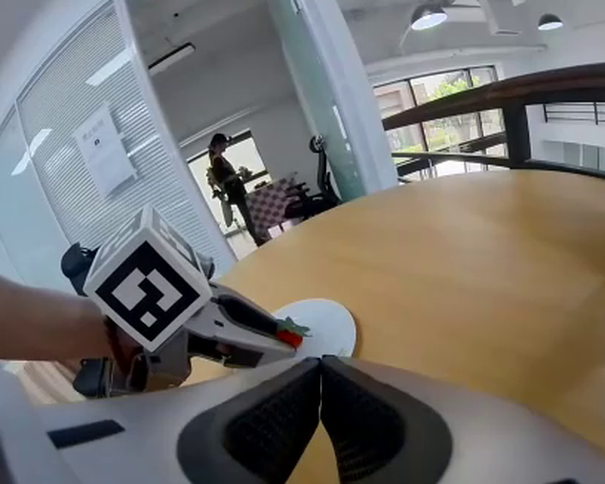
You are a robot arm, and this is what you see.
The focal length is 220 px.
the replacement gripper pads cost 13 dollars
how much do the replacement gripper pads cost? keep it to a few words 13 dollars
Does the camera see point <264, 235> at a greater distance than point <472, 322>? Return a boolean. true
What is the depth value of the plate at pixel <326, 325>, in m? 0.26
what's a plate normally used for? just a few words serving or holding food
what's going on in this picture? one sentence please a hand-held gripper with a patterned marker cube is holding a red and green item over a white plate on a wooden table, with a person standing in a room behind.
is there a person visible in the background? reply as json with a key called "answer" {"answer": "yes"}
